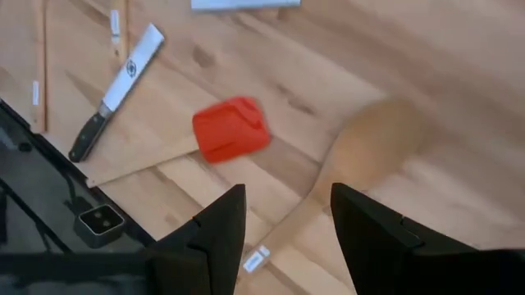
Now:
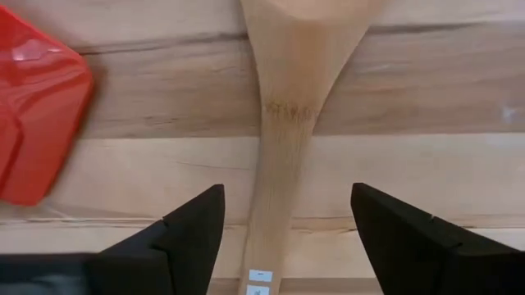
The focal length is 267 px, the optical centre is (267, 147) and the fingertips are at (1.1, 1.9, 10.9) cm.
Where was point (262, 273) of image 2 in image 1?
[266, 250]
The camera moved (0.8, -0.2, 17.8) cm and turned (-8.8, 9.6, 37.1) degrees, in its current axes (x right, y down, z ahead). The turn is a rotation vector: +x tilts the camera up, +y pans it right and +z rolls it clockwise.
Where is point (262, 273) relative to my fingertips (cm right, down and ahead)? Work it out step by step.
Same point in image 1: (266, 250)
Lens distortion: small
Without the rotation = (266, 250) rotated by (8.8, -9.6, -37.1) degrees = (272, 202)
Disparity in y = 202 - 273 = -71 px
Pixels from centre = 202 - 147 = 55 px
Depth = (focal length * move down - pixels from centre * move ahead) / disparity = (267 * (-0.2) - 55 * 17.8) / (-71) = (-53.4 - 979) / (-71) = -1032.4 / (-71) = 14.5 cm
Right of the camera = (x - centre x) * depth / focal length = (262 - 267) * 14.5 / 267 = -0.3 cm
Down from the camera = (y - centre y) * depth / focal length = (273 - 147) * 14.5 / 267 = 6.8 cm
From the fingertips = (right, down, depth) - fingertips = (-0.3, 6.8, 14.5) - (1.1, 1.9, 10.9) = (-1.4, 4.9, 3.6) cm
Between the fingers? no
